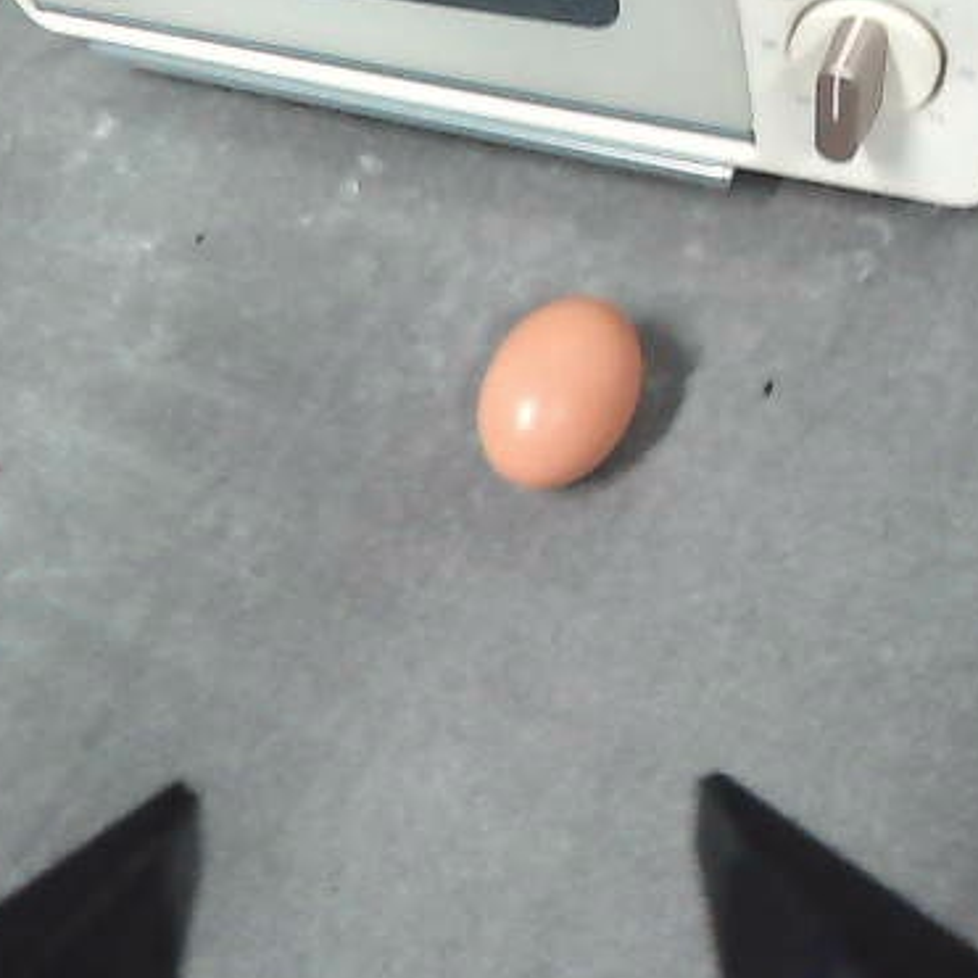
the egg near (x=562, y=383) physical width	4 cm.
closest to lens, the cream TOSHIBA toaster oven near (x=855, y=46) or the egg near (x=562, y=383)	The cream TOSHIBA toaster oven.
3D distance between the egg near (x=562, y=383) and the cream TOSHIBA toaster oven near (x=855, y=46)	11 cm.
